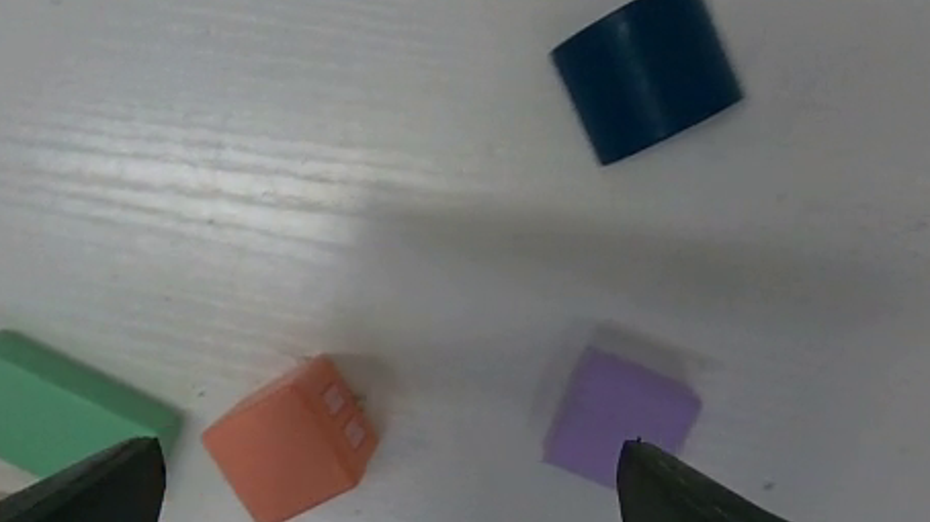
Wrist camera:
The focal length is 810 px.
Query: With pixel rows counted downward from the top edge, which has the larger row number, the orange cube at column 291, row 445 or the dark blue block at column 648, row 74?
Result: the orange cube
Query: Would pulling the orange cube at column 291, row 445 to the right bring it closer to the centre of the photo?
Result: yes
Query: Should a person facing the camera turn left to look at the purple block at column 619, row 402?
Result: yes
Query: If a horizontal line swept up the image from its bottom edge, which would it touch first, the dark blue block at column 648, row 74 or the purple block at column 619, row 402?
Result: the purple block
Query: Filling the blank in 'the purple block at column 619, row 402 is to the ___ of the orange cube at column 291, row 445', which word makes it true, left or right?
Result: right
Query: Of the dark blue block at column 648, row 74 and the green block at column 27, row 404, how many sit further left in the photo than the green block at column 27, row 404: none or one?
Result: none
